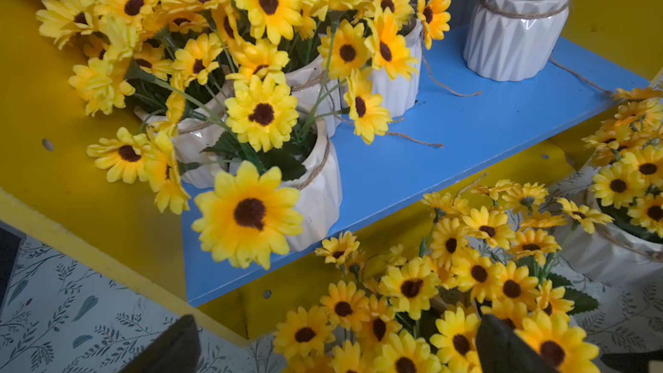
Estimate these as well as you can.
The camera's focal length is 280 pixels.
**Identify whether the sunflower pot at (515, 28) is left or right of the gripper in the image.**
Right.

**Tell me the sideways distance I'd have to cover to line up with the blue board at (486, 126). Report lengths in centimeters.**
15.3 centimeters to the right.

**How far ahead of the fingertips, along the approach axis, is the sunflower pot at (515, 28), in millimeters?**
Roughly 251 millimeters.

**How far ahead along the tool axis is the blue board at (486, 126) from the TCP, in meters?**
Roughly 0.213 meters.

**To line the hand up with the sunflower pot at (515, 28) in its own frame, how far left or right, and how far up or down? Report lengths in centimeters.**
18.0 centimeters to the right; 7.5 centimeters up.

